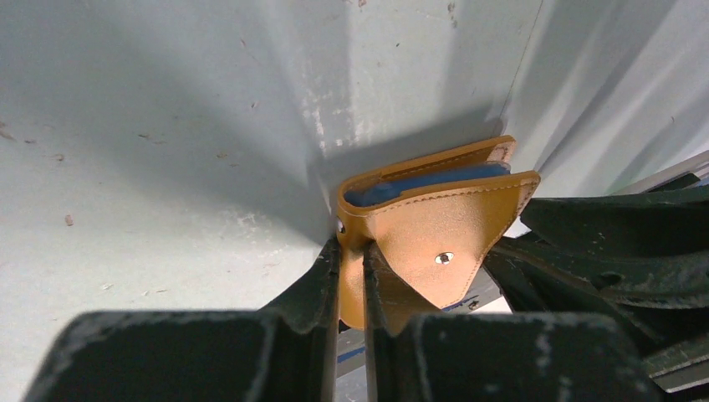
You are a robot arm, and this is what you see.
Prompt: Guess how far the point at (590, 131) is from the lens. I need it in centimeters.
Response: Around 17.5 centimetres

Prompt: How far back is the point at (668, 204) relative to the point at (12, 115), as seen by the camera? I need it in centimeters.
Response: Around 7.5 centimetres

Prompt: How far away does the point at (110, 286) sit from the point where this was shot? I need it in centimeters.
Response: Around 11.3 centimetres

